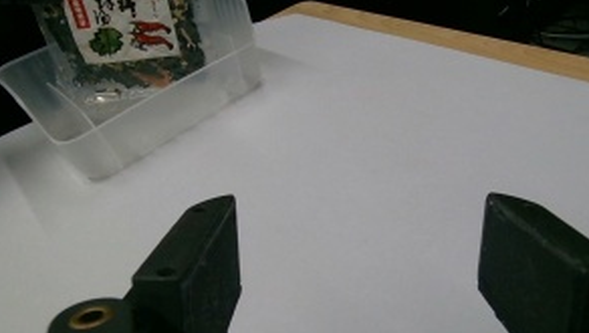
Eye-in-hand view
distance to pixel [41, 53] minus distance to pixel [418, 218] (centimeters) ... 18
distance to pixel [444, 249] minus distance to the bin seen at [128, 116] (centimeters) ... -15
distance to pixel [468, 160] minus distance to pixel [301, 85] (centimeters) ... -15
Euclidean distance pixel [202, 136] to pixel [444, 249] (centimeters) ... 27
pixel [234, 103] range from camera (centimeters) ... 48
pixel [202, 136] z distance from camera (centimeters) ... 44
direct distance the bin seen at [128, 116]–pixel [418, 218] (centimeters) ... 28
